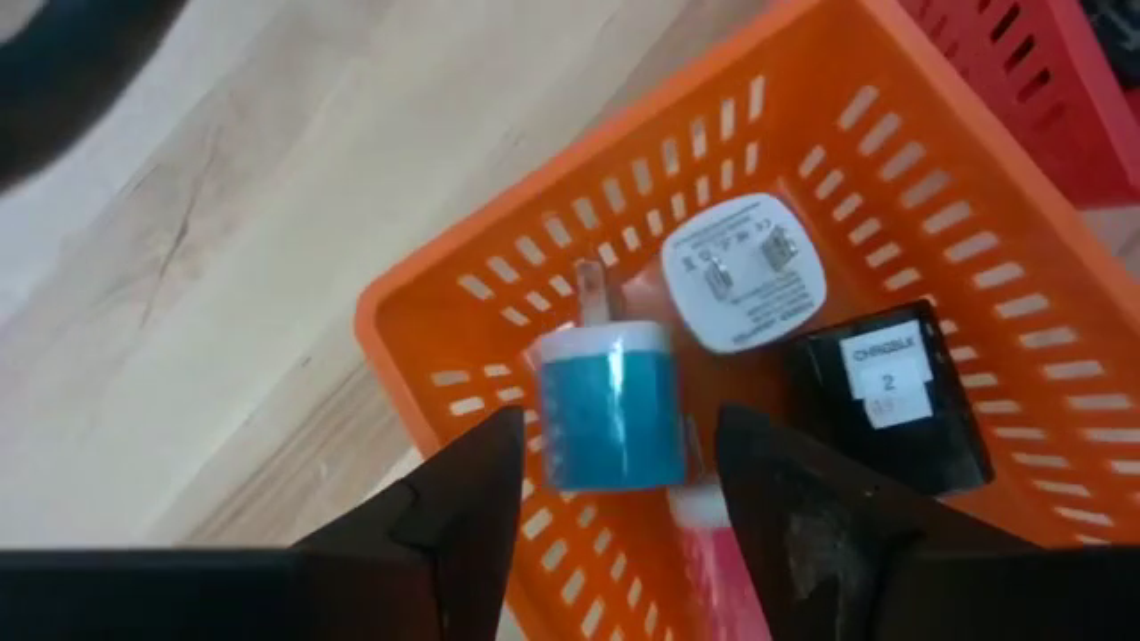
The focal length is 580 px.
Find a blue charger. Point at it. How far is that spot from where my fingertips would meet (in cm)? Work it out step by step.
Where the fingertips would meet: at (627, 426), depth ≈ 11.0 cm
Blue charger: at (611, 412), depth ≈ 12.7 cm
Ahead = object depth − fingertip depth = 12.7 − 11.0 = 1.7 cm
Right of the fingertips ≈ -0.2 cm
Down from the fingertips ≈ 0.0 cm
Distance = √(ahead² + right² + down²) = √(1.7² + (-0.2)² + 0.0²) = 1.7 cm
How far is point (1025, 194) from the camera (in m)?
0.098
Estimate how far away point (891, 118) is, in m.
0.114
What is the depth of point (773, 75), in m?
0.114
